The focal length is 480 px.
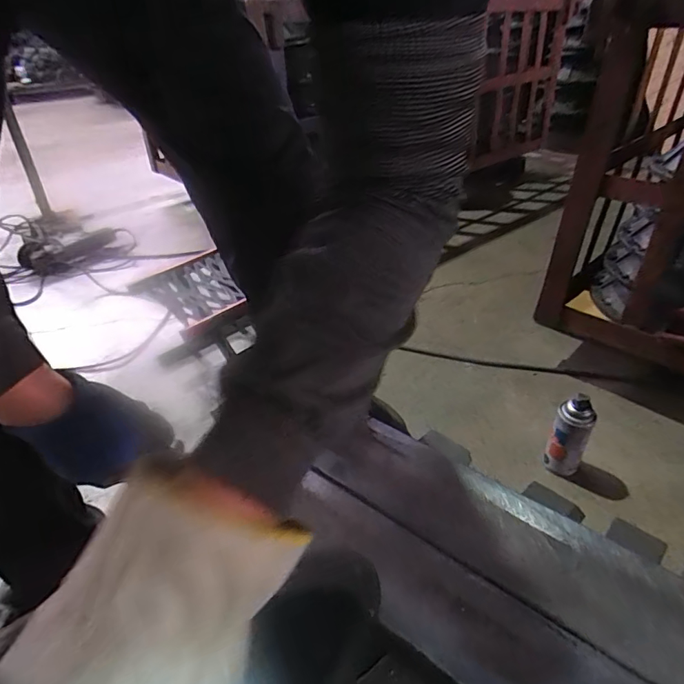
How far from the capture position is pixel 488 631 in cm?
52.3

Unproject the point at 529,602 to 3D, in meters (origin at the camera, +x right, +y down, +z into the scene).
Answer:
(0.220, 0.306, 0.558)

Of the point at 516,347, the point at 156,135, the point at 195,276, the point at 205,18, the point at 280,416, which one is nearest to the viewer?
the point at 280,416

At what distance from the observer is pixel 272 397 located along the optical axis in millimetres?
248

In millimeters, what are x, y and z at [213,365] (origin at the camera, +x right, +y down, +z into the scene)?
(-303, 56, 1122)

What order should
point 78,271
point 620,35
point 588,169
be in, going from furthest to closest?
point 78,271, point 588,169, point 620,35

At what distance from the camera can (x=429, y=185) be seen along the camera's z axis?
0.282 meters

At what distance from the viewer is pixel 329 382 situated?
0.249 metres

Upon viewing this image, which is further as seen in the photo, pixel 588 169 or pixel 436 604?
pixel 588 169

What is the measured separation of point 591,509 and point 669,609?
0.282m

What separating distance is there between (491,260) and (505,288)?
0.202 m

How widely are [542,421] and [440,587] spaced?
55.1cm

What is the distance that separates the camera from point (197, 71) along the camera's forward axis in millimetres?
521

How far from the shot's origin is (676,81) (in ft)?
3.874

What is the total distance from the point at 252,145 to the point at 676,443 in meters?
0.960

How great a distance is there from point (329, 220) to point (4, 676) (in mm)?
269

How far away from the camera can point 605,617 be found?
540 mm

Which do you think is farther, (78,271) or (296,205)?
(78,271)

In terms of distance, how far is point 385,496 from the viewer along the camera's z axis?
2.235 ft

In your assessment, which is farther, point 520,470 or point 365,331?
point 520,470

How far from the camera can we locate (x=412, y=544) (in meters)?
0.613

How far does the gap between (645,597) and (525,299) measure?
991 millimetres

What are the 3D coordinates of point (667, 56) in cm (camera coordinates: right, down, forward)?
(68.4, -60.0, 100.2)
